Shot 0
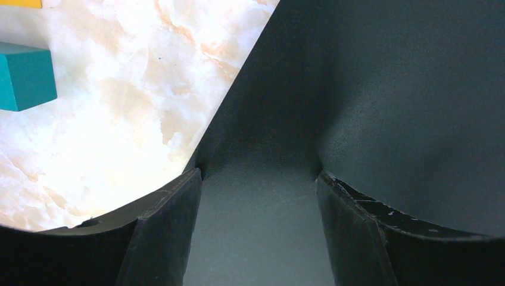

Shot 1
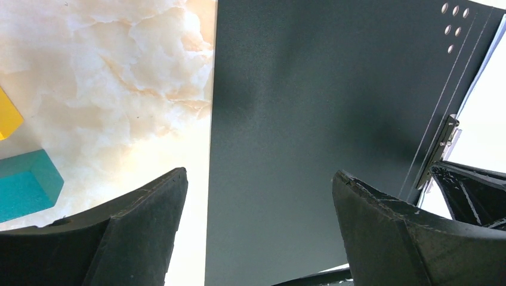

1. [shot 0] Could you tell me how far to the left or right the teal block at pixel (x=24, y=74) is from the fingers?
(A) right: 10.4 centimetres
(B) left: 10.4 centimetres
B
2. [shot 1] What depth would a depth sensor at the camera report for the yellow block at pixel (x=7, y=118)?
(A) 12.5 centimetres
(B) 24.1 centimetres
A
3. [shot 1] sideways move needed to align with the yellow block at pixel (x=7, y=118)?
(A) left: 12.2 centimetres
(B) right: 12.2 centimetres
A
